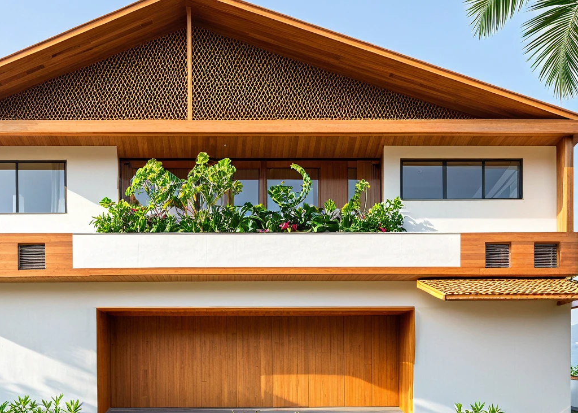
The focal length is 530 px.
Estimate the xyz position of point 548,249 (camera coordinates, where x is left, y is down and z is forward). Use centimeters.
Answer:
(-507, 86, 1095)

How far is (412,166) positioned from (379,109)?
58.3 inches

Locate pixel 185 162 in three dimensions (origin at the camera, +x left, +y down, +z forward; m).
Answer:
(2.38, -1.00, 12.14)

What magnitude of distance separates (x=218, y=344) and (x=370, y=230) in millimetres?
4380

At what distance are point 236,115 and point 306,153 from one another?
75.6 inches

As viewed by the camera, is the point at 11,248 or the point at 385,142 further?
the point at 385,142

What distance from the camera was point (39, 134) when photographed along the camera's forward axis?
10.3 meters

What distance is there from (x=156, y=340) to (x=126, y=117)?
508 cm

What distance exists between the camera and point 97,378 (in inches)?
398

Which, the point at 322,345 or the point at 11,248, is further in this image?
the point at 322,345

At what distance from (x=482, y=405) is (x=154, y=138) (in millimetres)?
8423

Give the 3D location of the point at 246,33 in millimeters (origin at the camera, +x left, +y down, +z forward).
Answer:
(918, -3621, 11340)

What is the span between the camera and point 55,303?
1015 cm

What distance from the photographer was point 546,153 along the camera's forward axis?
12.0 m

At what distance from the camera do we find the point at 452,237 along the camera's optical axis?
10696 millimetres

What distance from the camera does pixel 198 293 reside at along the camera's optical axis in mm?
10522

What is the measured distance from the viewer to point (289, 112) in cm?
1131

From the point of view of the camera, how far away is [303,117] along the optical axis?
11.3m

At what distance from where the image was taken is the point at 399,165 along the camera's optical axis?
39.0ft

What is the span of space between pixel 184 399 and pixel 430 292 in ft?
19.6

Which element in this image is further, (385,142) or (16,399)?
(385,142)
